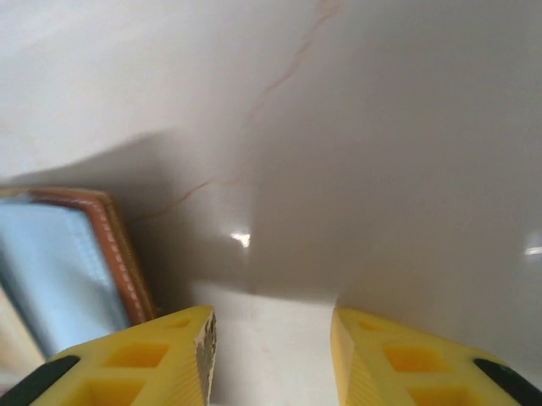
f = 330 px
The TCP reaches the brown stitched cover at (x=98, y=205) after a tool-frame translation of 49 millimeters left, 30 millimeters up and 13 millimeters forward.
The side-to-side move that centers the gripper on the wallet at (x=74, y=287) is 67 millimeters left.
